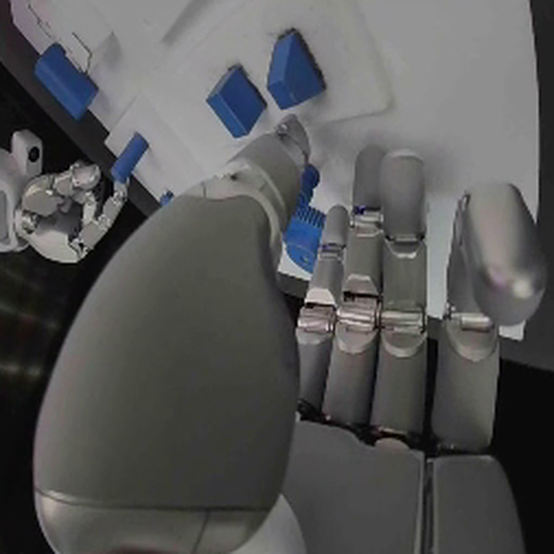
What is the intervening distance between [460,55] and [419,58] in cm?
1.5

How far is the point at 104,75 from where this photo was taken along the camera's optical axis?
201 millimetres

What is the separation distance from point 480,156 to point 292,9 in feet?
0.28

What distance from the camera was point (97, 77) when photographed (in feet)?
0.68

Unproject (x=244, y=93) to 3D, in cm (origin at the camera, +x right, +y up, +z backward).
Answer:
(-1.5, 6.6, -12.3)

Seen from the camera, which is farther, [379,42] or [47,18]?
[47,18]

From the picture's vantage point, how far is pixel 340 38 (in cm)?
8.6

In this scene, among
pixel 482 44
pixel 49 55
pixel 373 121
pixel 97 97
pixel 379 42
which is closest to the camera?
pixel 482 44

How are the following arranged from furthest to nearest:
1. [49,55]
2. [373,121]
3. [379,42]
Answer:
[49,55]
[373,121]
[379,42]

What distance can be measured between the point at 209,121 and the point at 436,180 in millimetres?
133

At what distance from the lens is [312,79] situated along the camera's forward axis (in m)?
0.10

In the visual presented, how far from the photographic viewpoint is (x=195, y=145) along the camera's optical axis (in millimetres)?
209

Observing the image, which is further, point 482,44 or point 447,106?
point 447,106

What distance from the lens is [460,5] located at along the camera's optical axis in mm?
63

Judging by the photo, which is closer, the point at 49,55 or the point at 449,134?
the point at 449,134

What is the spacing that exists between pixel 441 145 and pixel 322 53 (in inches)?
2.23

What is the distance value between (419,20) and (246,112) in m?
0.08

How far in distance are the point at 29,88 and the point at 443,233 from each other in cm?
57.4

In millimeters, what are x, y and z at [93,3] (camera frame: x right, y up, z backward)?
(-119, 140, -136)

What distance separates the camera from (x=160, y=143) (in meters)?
0.21

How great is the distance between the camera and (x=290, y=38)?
0.300 feet

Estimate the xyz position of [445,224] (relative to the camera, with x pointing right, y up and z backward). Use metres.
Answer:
(0.087, 0.020, -0.139)

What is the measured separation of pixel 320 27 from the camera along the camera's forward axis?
87mm
